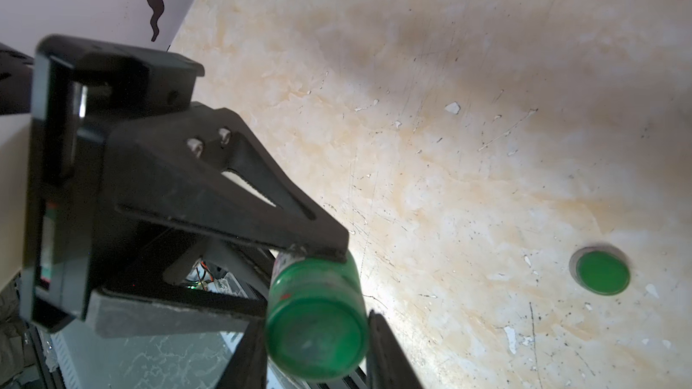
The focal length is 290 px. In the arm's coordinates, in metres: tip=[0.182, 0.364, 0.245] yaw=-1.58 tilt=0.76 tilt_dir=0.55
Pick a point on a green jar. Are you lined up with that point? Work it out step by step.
Green jar: pixel (315, 316)
Going straight down, the gripper lands at: (313, 333)
Gap right in the picture ~ 0.005 m
Gap up in the picture ~ 0.008 m
Picture right, in the arm's axes = (cos(yaw), sin(yaw)) = (cos(-1.58), sin(-1.58)) = (-0.009, -1.000)
Picture up, in the arm's axes = (-sin(yaw), cos(yaw)) = (1.000, -0.009)
Move = gap right * picture right + gap up * picture up = 0.005 * (-0.009, -1.000) + 0.008 * (1.000, -0.009) = (0.008, -0.005) m
Target = tip + move = (0.182, 0.364) + (0.008, -0.005) = (0.190, 0.359) m
Distance to move = sqrt(0.008**2 + (-0.005)**2) = 0.009 m
Lined up (within 0.02 m)? 0.009 < 0.02, so yes
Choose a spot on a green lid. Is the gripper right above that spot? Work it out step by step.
Green lid: pixel (602, 272)
Going straight down, the gripper lands at: (313, 333)
Gap right in the picture ~ 0.142 m
Gap up in the picture ~ -0.002 m
Picture right, in the arm's axes = (cos(yaw), sin(yaw)) = (cos(-1.58), sin(-1.58)) = (-0.009, -1.000)
Picture up, in the arm's axes = (-sin(yaw), cos(yaw)) = (1.000, -0.009)
Move = gap right * picture right + gap up * picture up = 0.142 * (-0.009, -1.000) + (-0.002) * (1.000, -0.009) = (-0.003, -0.142) m
Target = tip + move = (0.182, 0.364) + (-0.003, -0.142) = (0.179, 0.222) m
Distance to move = sqrt((-0.003)**2 + (-0.142)**2) = 0.142 m
Lined up (within 0.02 m)? 0.142 >= 0.02, so no
